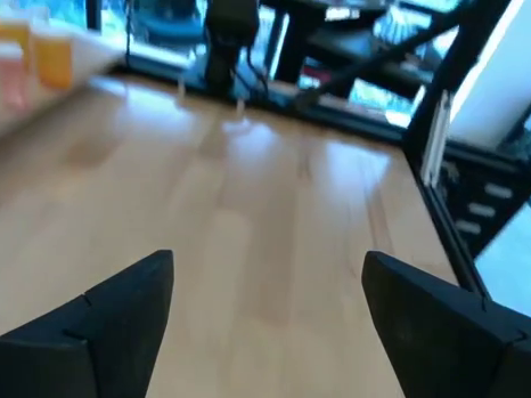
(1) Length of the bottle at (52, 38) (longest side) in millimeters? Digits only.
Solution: 69
